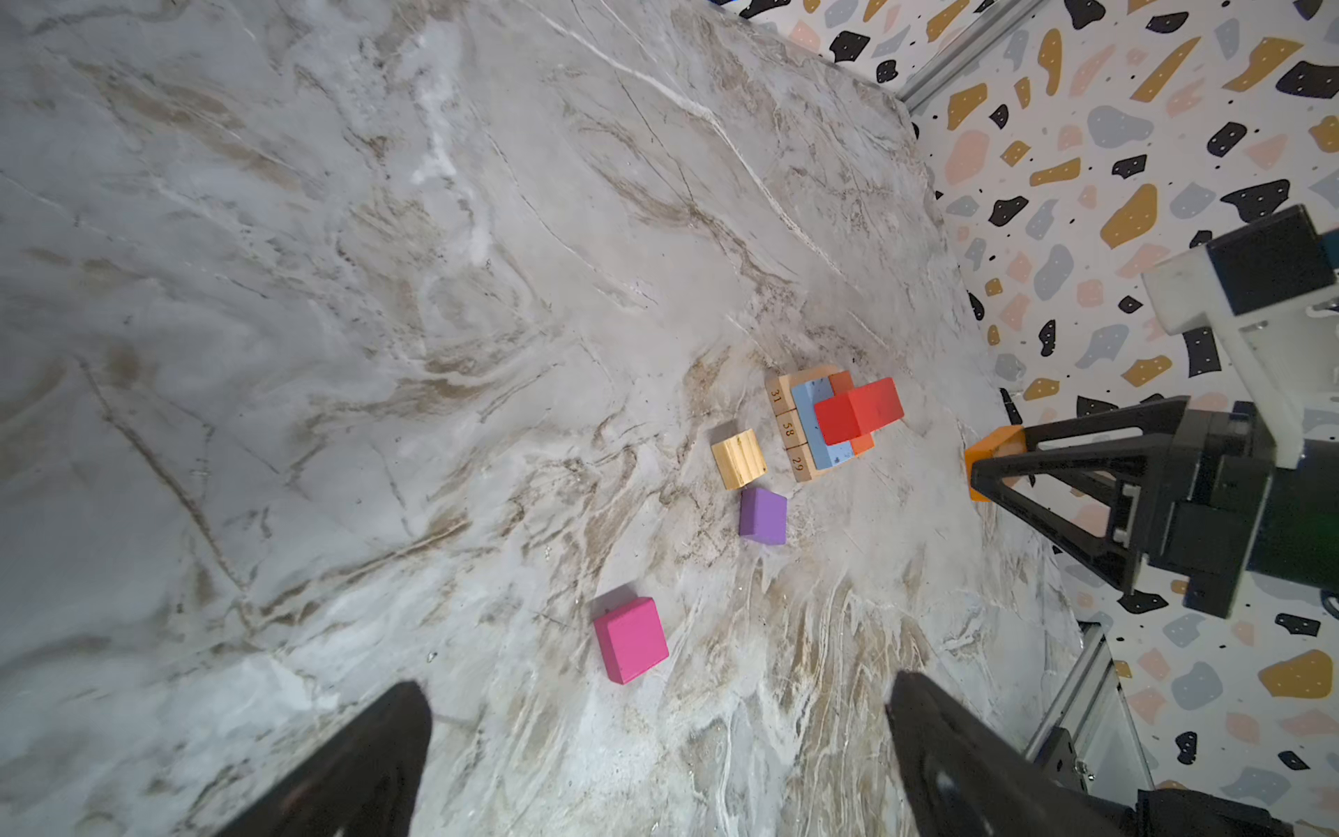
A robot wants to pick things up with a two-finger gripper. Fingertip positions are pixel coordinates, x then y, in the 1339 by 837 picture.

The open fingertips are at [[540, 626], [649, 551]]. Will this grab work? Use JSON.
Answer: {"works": false, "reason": "misses"}

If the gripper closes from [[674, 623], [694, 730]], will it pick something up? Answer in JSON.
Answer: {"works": false, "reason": "misses"}

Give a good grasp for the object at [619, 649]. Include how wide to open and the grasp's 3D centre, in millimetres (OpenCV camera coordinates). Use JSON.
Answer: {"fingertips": [[583, 662], [665, 614]], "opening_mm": 52, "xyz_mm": [-20, 98, 251]}

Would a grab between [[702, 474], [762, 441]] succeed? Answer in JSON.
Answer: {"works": true}

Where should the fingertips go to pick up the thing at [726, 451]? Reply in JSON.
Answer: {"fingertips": [[712, 517], [752, 411]]}

